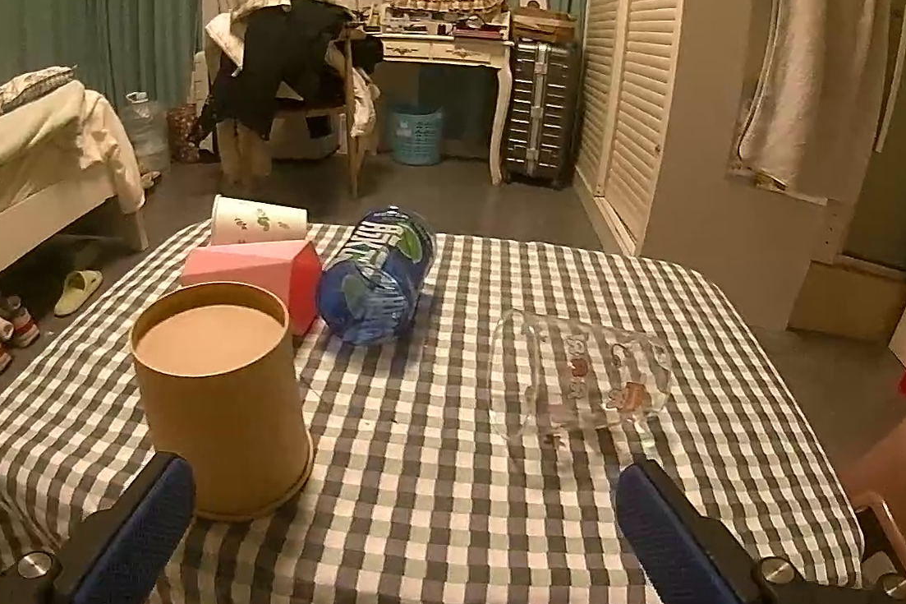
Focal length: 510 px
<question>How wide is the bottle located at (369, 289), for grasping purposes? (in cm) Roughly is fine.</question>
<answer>6</answer>
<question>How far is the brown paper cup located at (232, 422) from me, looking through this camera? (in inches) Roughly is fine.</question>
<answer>8</answer>
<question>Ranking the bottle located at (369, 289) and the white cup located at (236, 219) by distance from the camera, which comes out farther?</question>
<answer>white cup</answer>
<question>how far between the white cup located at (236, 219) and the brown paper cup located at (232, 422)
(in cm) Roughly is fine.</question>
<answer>25</answer>
